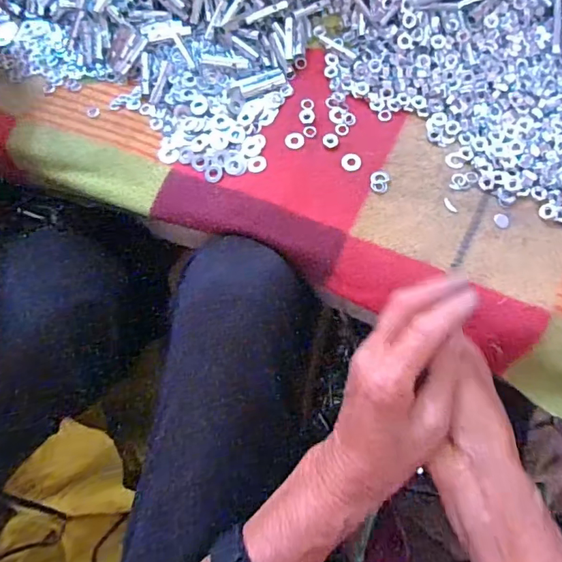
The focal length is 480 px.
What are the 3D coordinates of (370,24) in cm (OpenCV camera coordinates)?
(8.6, -24.7, 42.0)

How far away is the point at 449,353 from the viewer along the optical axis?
30.7 cm

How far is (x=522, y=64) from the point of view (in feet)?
1.301

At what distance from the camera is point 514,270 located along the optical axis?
382 mm

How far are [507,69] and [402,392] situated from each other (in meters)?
0.306

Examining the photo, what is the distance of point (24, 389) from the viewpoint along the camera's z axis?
56.0cm

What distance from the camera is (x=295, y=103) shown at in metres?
0.437

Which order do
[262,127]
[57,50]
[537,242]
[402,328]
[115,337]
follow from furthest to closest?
1. [115,337]
2. [57,50]
3. [262,127]
4. [537,242]
5. [402,328]

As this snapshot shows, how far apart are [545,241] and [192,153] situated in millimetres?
318

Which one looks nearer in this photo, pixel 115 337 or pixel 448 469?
pixel 448 469

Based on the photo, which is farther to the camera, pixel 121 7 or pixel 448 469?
pixel 121 7

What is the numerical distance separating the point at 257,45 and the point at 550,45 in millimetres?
279

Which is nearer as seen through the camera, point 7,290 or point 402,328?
point 402,328

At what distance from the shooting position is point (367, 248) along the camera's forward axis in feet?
1.328

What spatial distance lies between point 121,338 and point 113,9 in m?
0.368

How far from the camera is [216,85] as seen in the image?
443 mm

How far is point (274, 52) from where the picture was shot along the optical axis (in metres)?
0.445

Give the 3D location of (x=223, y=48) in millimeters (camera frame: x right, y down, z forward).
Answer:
(-57, -231, 446)

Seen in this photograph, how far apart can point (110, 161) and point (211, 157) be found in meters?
0.099

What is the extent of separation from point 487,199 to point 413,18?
17.9 cm

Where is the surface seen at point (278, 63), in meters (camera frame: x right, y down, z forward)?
(-0.002, -0.215, 0.443)

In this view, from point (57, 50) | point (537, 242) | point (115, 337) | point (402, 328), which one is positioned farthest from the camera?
point (115, 337)

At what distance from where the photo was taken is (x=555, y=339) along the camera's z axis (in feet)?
1.252
